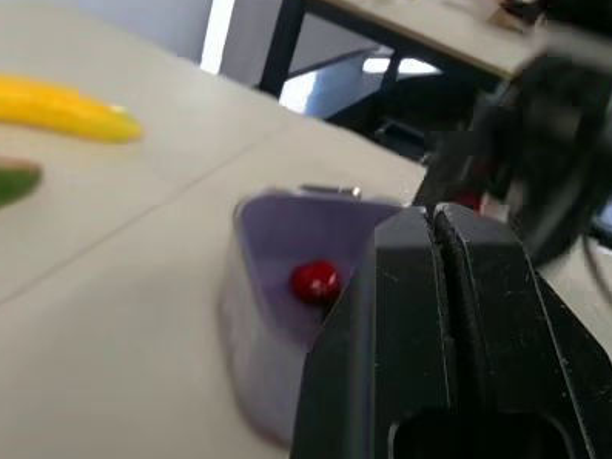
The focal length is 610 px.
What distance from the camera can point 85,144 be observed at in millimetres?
512

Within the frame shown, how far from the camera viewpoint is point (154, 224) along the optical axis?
44.9 centimetres

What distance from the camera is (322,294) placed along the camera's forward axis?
37.9 centimetres

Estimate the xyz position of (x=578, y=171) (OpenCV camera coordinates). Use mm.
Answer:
(93, -20, 197)

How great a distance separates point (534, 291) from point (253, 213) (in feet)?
1.02

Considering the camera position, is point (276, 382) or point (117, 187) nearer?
point (276, 382)

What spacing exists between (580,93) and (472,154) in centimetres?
4.1

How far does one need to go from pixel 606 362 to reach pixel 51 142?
0.50 meters

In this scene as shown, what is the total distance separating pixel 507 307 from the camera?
64 millimetres

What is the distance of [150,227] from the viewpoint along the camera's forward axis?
1.463 feet

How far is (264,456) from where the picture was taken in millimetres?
316

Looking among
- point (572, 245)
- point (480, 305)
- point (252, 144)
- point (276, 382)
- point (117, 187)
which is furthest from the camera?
point (252, 144)

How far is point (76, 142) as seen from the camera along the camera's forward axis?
1.673 ft

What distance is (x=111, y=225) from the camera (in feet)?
1.43

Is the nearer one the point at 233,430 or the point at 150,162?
the point at 233,430

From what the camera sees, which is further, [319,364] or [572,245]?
[572,245]

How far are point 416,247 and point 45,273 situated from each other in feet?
1.16

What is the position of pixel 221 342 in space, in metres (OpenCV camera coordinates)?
(-0.049, 0.066, 0.370)

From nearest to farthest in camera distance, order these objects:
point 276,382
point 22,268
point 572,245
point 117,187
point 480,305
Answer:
point 480,305 < point 572,245 < point 276,382 < point 22,268 < point 117,187

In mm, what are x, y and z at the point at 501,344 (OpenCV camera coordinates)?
(20, 12, 61)

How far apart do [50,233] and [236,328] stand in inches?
6.32

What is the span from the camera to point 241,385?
12.78 inches

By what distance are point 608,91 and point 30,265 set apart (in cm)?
33.7
